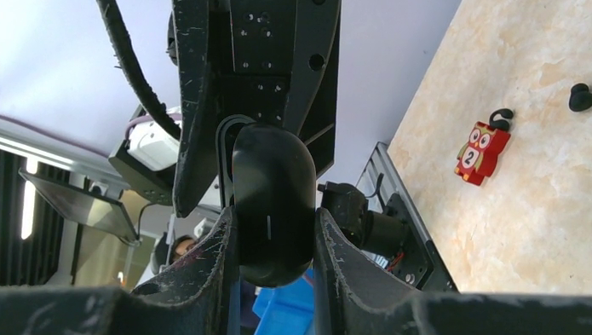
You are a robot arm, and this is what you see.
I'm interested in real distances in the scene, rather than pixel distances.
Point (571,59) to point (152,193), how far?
about 0.510 m
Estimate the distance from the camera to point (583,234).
about 0.294 m
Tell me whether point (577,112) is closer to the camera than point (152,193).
yes
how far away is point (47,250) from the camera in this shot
about 3.944 m
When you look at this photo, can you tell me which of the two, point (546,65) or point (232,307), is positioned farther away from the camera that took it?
point (546,65)
